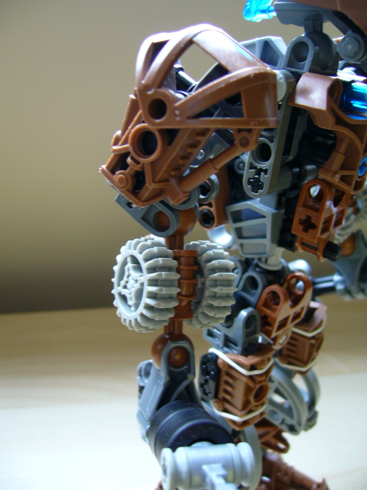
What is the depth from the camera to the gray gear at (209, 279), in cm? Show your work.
Edge pixels: (206, 240), (209, 327)
Real span across the line of sight ≈ 2.2 cm
Apparent span = √((209 − 206)² + (327 − 240)²) = 87 px
Focal length ≈ 490 px
Depth = focal length × real span ÷ apparent span = 490 × 2.2 ÷ 87 = 12.4 cm
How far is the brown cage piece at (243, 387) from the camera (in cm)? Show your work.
Edge pixels: (239, 354), (239, 430)
Real span across the line of sight ≈ 2.4 cm
Apparent span = 430 − 354 = 76 px
Depth = focal length × real span ÷ apparent span = 490 × 2.4 ÷ 76 = 15.5 cm
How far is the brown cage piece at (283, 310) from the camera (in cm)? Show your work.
Edge pixels: (303, 273), (263, 333)
Real span across the line of sight ≈ 2.2 cm
Apparent span = √((303 − 263)² + (333 − 273)²) = 72 px
Depth = focal length × real span ÷ apparent span = 490 × 2.2 ÷ 72 = 15.0 cm
